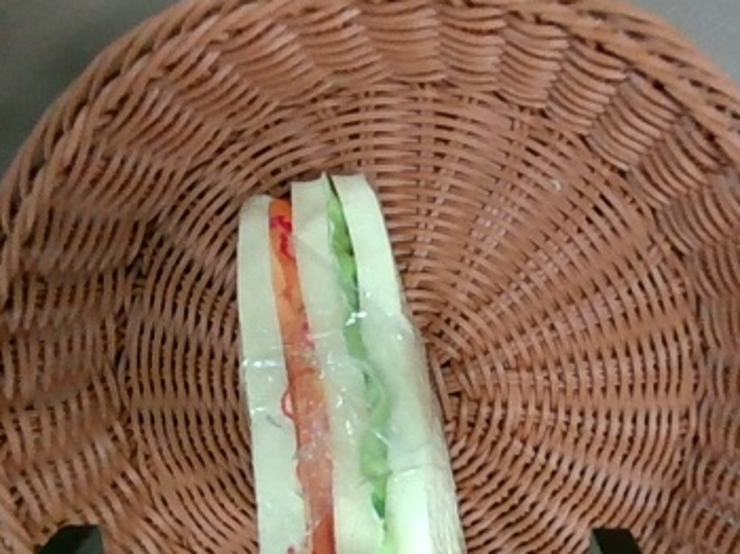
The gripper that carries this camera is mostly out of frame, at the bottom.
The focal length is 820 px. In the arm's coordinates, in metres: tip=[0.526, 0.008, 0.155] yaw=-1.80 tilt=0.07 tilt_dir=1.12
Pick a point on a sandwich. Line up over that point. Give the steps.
Sandwich: pixel (341, 432)
Going straight down, the gripper lands at: (382, 435)
Error right in the picture ~ -0.011 m
Error up in the picture ~ 0.000 m
Picture right, in the arm's axes = (cos(yaw), sin(yaw)) = (cos(-1.80), sin(-1.80)) = (-0.227, -0.974)
Picture up, in the arm's axes = (-sin(yaw), cos(yaw)) = (0.974, -0.227)
Move = error right * picture right + error up * picture up = -0.011 * (-0.227, -0.974) + 0.000 * (0.974, -0.227) = (0.002, 0.011) m
New position = tip + move = (0.526, 0.008) + (0.002, 0.011) = (0.528, 0.019) m
Length of the move = sqrt(0.002**2 + 0.011**2) = 0.011 m
Lined up to begin with (within 0.02 m)? 0.011 < 0.02, so yes
